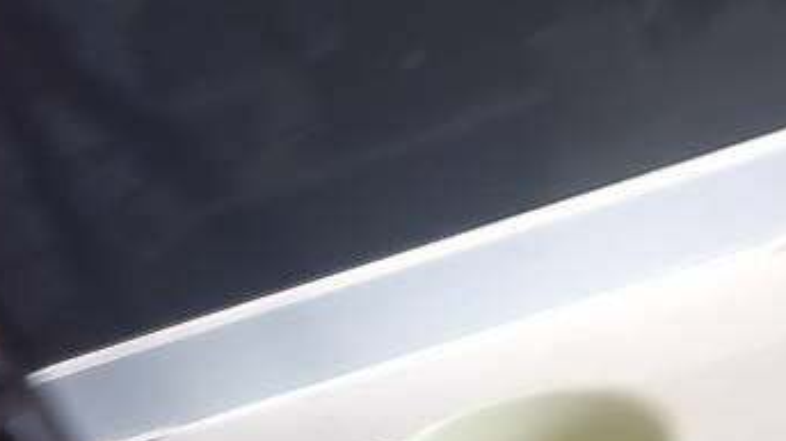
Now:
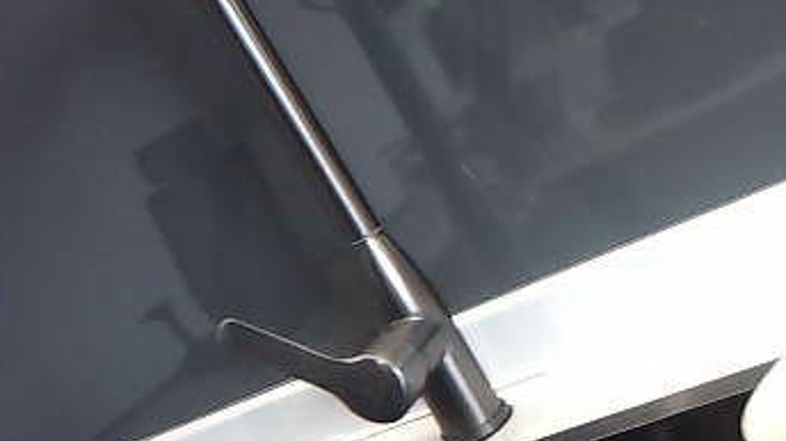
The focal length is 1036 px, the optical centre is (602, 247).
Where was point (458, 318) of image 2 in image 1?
[37, 374]
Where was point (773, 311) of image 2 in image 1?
[424, 383]
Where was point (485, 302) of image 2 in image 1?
[81, 354]
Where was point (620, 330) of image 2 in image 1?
[250, 395]
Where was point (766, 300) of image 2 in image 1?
[420, 369]
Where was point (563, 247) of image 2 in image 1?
[189, 294]
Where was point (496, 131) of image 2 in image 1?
[112, 149]
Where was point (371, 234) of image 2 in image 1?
out of view
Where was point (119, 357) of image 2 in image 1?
out of view
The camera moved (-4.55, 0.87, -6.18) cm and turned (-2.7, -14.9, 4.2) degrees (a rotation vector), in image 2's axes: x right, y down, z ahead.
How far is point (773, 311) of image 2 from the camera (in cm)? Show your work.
Match in image 1: (424, 383)
Lens distortion: small
With the camera's turn undone = (424, 383) rotated by (2.7, 14.9, -4.2) degrees = (704, 335)
Shift in x = 704 − 773 = -69 px
Pixels from centre = 704 − 602 = 102 px
Depth = (focal length × move right − pixels from centre × move ahead) / shift = (1036 × (-4.55) − 102 × (-6.18)) / (-69) = (-4713.8 − (-630.36)) / (-69) = -4083.44 / (-69) = 59.2 cm
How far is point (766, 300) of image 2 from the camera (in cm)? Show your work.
Match in image 1: (420, 369)
Lens distortion: small
With the camera's turn undone = (420, 369) rotated by (2.7, 14.9, -4.2) degrees = (699, 321)
Shift in x = 699 − 766 = -67 px
Pixels from centre = 699 − 602 = 97 px
Depth = (focal length × move right − pixels from centre × move ahead) / shift = (1036 × (-4.55) − 97 × (-6.18)) / (-67) = (-4713.8 − (-599.46)) / (-67) = -4114.34 / (-67) = 61.4 cm
